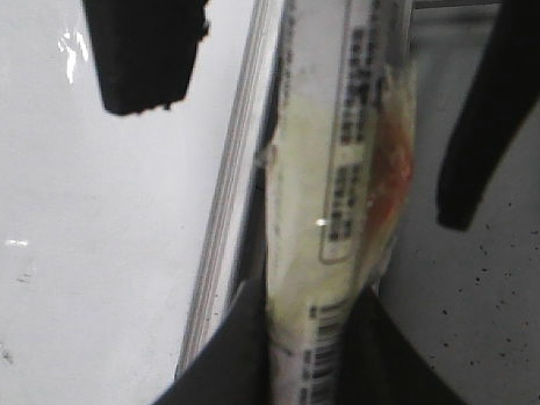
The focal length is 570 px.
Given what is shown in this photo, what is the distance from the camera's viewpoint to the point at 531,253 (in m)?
1.009

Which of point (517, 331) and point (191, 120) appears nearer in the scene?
point (191, 120)

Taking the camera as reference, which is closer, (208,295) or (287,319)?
(287,319)

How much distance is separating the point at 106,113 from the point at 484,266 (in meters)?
0.905

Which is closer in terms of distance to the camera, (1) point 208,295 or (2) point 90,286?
(2) point 90,286

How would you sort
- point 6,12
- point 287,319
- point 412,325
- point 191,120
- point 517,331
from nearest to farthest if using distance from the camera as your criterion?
point 287,319 < point 6,12 < point 191,120 < point 517,331 < point 412,325

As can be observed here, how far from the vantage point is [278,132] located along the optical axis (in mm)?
78

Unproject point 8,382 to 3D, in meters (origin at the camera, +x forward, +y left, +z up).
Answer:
(0.254, 0.108, -0.074)

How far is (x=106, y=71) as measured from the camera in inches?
3.87

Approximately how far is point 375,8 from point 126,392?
0.815ft

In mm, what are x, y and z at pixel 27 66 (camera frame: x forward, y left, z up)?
(266, 110, 62)

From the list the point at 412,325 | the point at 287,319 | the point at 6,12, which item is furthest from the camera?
the point at 412,325

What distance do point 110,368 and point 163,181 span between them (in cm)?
8.9

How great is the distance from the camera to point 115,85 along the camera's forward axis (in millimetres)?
100

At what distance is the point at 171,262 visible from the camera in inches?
11.34

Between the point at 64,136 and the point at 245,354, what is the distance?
0.700 ft

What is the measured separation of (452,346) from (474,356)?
1.59 inches

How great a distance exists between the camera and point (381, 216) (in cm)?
9.5

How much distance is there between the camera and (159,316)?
283 mm

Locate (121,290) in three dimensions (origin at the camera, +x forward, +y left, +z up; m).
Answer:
(0.277, 0.069, -0.041)

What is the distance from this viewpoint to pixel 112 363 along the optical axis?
27.2cm

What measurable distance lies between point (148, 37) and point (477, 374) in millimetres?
1029

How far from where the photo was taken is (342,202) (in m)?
0.076
